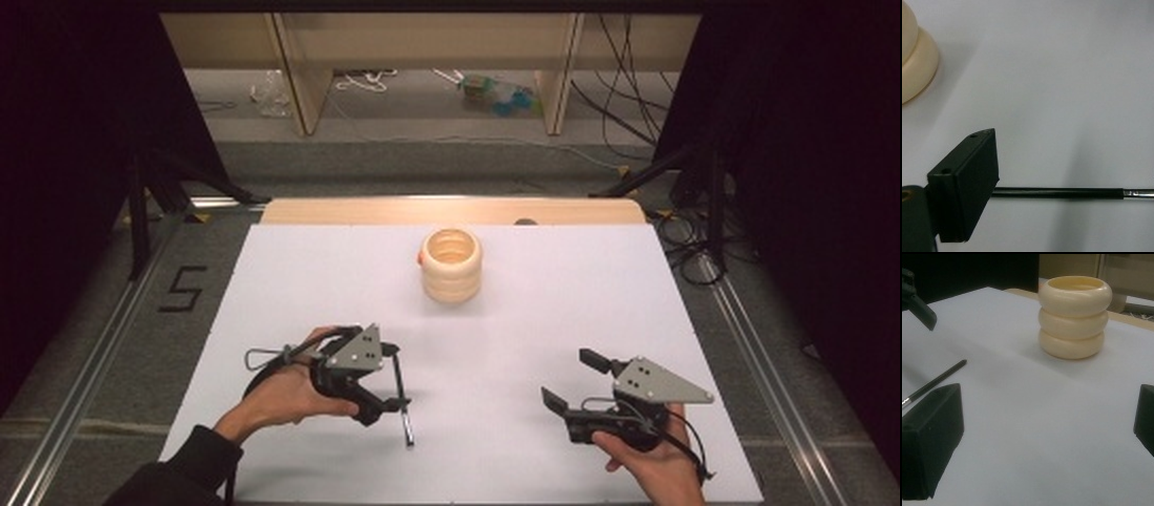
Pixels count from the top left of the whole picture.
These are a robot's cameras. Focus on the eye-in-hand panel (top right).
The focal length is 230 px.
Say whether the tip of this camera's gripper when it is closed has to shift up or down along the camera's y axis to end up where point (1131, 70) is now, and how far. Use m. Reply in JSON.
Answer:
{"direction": "up", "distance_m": 0.058}

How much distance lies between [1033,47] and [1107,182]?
0.155m

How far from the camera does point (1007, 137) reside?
19.1cm

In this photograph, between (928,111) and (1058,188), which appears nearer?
(1058,188)

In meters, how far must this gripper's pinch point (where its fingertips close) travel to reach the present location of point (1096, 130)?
0.072

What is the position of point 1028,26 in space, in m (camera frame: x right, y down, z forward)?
(0.001, -0.111, 0.258)

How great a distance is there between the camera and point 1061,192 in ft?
0.513

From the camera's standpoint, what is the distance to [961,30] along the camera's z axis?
0.278 meters

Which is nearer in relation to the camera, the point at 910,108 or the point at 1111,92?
the point at 1111,92

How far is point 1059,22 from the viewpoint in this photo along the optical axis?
0.251m

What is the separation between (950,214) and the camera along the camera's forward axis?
6.9 cm

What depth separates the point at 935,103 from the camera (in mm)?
227

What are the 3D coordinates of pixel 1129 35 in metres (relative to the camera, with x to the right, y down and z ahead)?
(0.103, -0.093, 0.220)

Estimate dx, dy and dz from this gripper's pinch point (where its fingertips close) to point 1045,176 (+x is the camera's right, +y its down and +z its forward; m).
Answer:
(-0.012, 0.029, 0.057)

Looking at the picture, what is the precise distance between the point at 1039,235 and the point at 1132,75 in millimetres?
153

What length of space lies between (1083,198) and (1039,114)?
79mm

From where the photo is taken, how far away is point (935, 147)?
20.2 cm

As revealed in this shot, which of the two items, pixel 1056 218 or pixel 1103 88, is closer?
pixel 1056 218

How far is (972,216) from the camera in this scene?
0.075 m

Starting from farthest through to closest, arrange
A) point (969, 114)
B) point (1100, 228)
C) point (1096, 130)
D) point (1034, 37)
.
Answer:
point (1034, 37) > point (969, 114) > point (1096, 130) > point (1100, 228)

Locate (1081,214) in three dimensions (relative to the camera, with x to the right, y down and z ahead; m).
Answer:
(0.036, 0.059, 0.149)

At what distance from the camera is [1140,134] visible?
0.545 feet

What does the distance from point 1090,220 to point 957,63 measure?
0.656ft

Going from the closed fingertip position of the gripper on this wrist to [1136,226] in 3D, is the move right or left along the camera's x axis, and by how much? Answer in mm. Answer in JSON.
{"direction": "right", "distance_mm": 44}

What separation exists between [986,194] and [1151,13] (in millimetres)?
254

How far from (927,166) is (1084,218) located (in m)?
0.129

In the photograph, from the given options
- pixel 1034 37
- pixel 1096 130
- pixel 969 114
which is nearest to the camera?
pixel 1096 130
